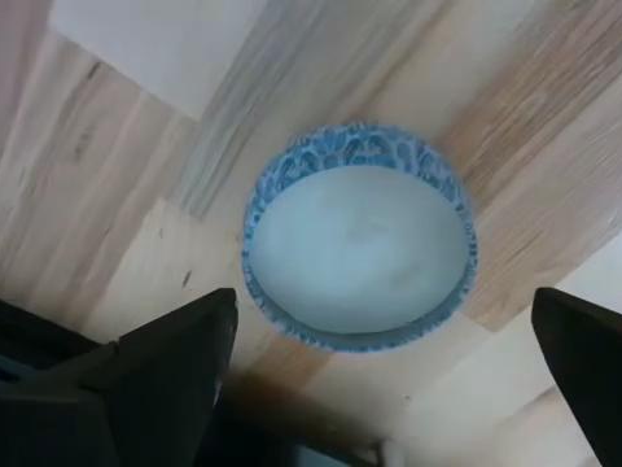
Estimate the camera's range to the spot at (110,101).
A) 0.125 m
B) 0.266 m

A

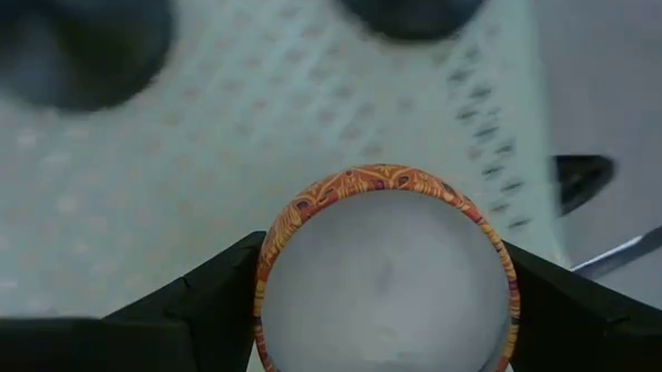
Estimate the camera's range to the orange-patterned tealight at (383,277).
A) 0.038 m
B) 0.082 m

B

